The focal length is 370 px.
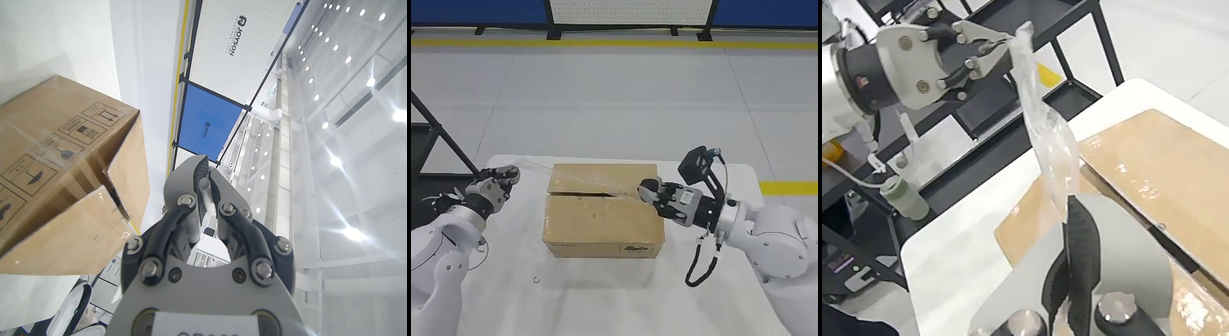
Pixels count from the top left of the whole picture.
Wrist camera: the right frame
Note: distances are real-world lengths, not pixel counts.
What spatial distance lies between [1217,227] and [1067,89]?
0.997 meters

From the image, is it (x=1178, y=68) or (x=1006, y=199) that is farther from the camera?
(x=1178, y=68)

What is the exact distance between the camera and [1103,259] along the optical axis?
0.090 metres

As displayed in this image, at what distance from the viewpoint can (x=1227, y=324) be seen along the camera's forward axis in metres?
0.226

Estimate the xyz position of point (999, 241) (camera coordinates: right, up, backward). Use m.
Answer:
(-0.028, -0.083, -0.407)

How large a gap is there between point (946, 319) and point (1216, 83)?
1.389m

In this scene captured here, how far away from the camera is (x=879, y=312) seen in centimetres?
145.7

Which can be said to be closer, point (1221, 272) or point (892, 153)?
point (1221, 272)

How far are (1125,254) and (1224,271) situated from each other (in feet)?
0.660

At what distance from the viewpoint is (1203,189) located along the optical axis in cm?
30.9

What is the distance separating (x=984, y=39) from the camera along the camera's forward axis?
15.03 inches

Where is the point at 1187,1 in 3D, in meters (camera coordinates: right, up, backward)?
(0.880, 0.906, -1.945)

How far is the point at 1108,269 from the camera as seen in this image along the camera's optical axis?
0.088 m

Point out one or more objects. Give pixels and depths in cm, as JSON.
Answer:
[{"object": "black metal rack", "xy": [1030, 4], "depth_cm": 97.1}]

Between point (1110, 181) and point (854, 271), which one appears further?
point (854, 271)

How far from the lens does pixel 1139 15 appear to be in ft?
6.760

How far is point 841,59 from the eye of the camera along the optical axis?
0.369 metres

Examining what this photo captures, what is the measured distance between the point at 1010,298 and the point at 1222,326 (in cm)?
20.8
